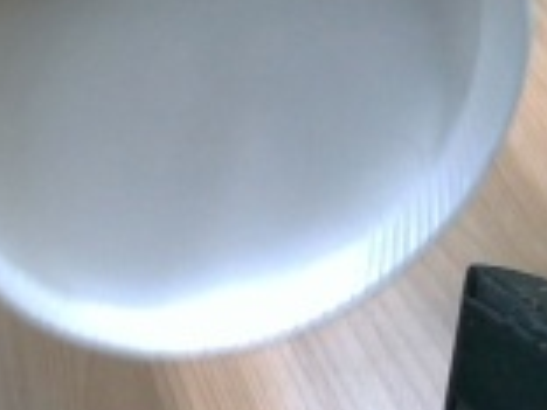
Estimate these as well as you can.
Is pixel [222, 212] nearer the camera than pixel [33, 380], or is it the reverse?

Closer: pixel [222, 212]

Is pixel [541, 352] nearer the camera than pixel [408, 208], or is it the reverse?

Closer: pixel [541, 352]

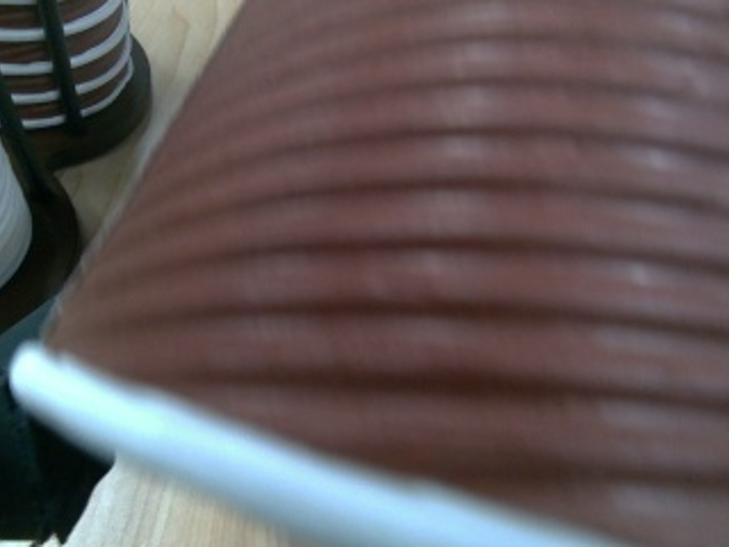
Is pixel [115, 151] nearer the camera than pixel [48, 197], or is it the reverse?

Closer: pixel [48, 197]

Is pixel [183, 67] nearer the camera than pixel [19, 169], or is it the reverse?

Closer: pixel [19, 169]

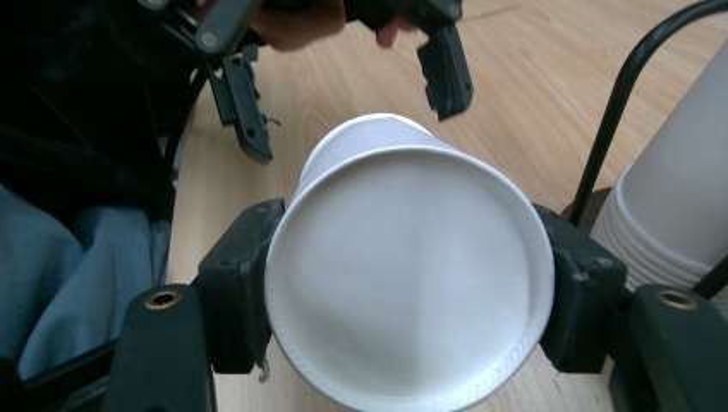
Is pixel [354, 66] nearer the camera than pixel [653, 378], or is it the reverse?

Closer: pixel [653, 378]

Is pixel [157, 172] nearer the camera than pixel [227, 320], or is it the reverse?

Closer: pixel [227, 320]

